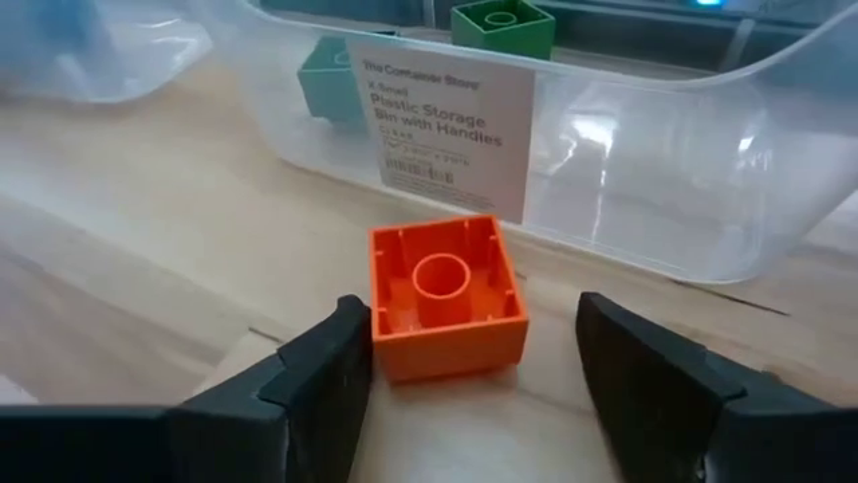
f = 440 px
Please give the three-axis offset from the jaws to the orange block at (447, 298). (in inches) Answer: left: 0.3, up: 0.4, back: 0.4
